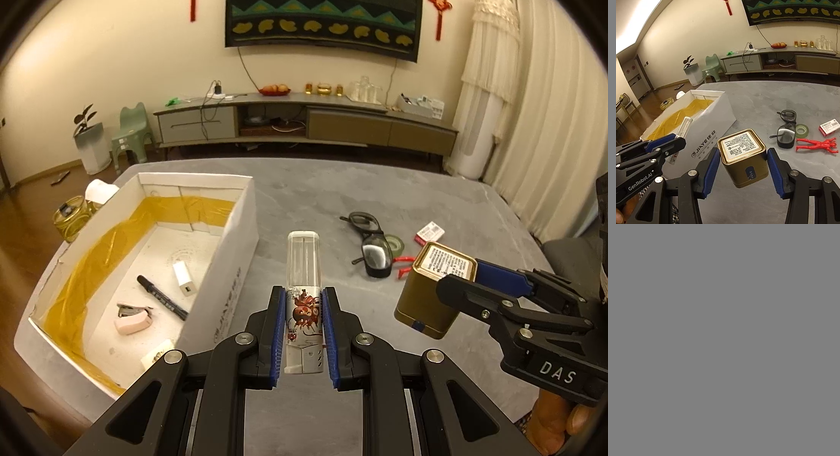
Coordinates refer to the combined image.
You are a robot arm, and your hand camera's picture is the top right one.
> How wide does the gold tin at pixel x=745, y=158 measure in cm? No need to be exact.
4 centimeters.
